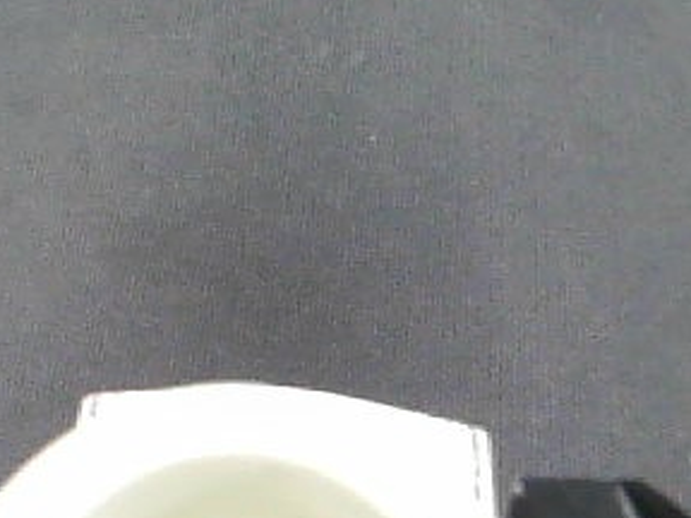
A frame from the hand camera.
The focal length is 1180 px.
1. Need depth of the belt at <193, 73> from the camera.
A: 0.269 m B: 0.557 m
B
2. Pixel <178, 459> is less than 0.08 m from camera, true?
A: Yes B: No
B
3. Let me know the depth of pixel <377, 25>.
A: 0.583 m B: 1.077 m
A
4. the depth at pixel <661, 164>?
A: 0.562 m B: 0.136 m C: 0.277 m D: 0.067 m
A
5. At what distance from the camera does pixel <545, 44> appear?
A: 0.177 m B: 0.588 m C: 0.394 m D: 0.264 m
B
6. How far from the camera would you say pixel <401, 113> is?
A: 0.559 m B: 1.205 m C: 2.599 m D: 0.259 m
A
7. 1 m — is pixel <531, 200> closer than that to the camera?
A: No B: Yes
B
